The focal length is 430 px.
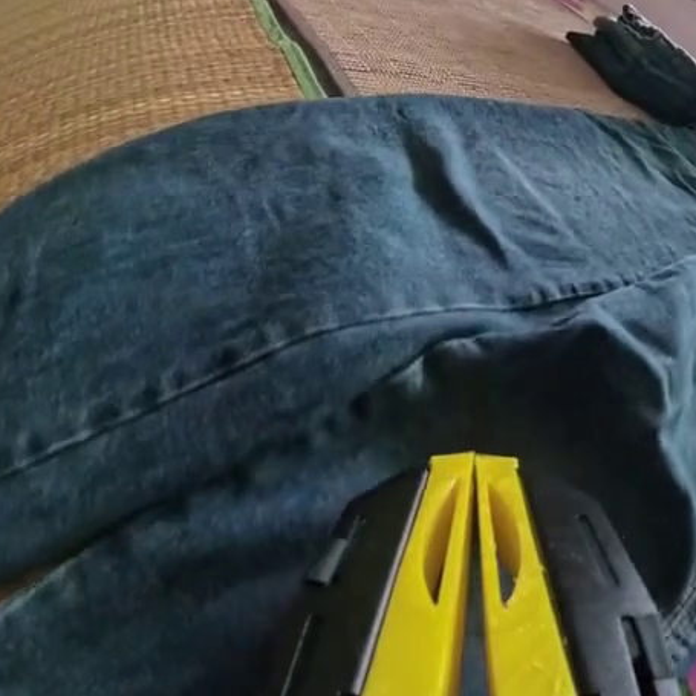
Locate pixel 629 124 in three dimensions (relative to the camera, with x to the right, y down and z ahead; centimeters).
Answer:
(42.7, -40.6, 58.6)

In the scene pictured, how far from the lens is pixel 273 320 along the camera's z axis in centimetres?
24.2

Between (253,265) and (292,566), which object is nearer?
(292,566)

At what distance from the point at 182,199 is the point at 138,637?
254mm

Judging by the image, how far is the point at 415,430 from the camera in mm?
239

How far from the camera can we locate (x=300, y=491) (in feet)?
0.680

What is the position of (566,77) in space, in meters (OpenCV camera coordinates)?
(0.363, -0.545, 0.691)

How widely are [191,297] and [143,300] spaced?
0.092 ft

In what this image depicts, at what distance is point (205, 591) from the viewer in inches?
6.87

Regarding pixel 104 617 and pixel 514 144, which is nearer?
pixel 104 617

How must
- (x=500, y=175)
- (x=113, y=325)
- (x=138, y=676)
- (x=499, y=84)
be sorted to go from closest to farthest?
(x=138, y=676) → (x=113, y=325) → (x=500, y=175) → (x=499, y=84)

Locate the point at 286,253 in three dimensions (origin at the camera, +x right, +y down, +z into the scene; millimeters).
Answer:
(-39, -59, 275)

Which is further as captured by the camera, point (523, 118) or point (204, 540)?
point (523, 118)

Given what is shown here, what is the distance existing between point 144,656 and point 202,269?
0.658 feet

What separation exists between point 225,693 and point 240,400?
0.137 meters

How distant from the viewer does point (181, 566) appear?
177 mm

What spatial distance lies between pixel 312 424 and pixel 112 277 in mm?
147

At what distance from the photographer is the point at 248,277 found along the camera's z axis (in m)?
0.258

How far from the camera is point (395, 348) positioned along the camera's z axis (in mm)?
255

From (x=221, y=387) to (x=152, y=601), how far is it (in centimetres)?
10.5

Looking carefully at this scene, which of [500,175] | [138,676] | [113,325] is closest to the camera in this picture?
[138,676]

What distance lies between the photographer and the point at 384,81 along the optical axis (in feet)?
1.505

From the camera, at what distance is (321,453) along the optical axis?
22.3cm
